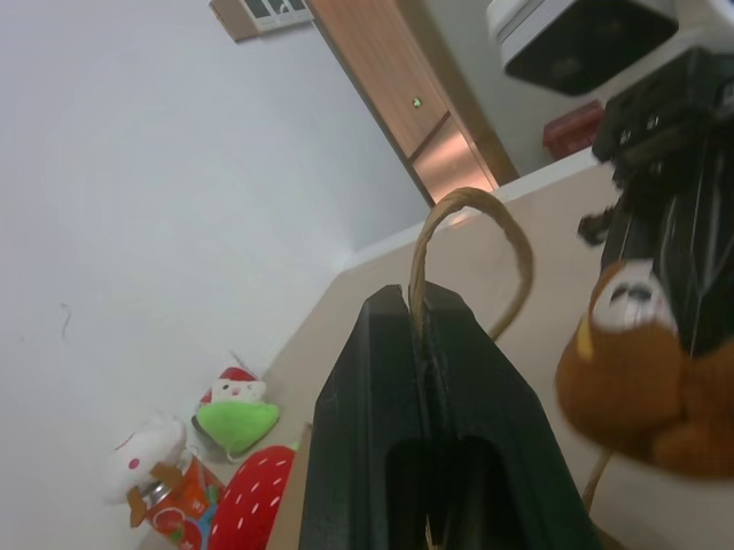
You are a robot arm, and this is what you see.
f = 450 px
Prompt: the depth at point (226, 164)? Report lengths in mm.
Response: Roughly 801 millimeters from the viewpoint.

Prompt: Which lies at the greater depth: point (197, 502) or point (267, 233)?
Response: Point (267, 233) is more distant.

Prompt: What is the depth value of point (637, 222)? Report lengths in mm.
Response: It's roughly 145 millimeters from the lens.

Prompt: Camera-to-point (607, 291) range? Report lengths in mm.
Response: Roughly 128 millimeters.

